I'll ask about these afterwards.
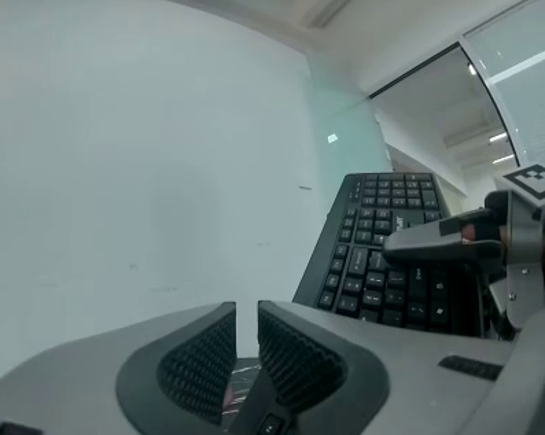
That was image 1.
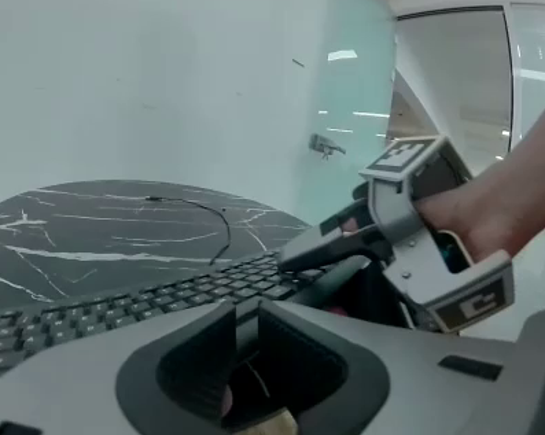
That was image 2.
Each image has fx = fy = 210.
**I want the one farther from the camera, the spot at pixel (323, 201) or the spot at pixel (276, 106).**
the spot at pixel (323, 201)

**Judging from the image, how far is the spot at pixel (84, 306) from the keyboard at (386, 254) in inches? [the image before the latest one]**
approx 30.5 inches

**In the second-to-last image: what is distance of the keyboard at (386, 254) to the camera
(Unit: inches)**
Looks like 7.6 inches.

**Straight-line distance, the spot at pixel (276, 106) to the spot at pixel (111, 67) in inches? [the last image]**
Roughly 28.1 inches.

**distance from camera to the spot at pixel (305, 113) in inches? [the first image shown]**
It's about 44.5 inches away.

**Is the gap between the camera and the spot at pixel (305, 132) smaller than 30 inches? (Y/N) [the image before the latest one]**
N

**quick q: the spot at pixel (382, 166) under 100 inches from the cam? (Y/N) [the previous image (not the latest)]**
Y

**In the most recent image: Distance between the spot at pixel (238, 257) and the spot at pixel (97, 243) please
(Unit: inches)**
My estimate is 9.1 inches.

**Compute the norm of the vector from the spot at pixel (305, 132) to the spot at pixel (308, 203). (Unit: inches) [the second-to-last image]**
Roughly 16.2 inches in a straight line.

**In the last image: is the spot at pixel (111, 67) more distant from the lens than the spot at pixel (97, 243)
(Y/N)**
Y

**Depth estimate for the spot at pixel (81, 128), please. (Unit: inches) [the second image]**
19.6 inches or so.

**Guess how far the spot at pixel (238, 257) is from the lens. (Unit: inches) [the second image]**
About 13.7 inches.

